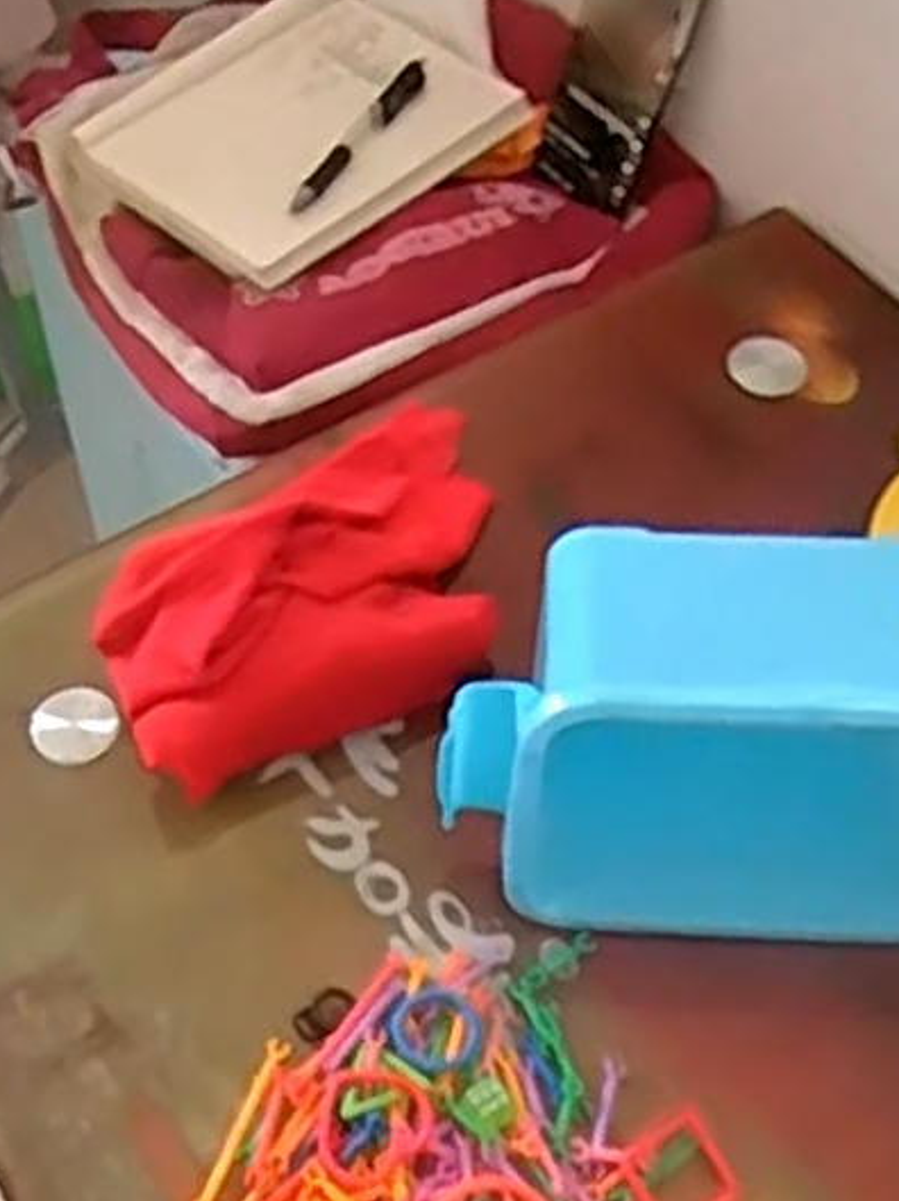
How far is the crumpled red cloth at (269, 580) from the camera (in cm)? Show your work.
Edge pixels: (111, 688), (492, 499)
True size ≈ 17.4 cm
Size in pixels = √((492 − 111)² + (688 − 499)²) = 425 px
Focal length ≈ 1570 px
Distance from the camera = focal length × true size ÷ size in pixels = 1570 × 17.4 ÷ 425 = 64.3 cm
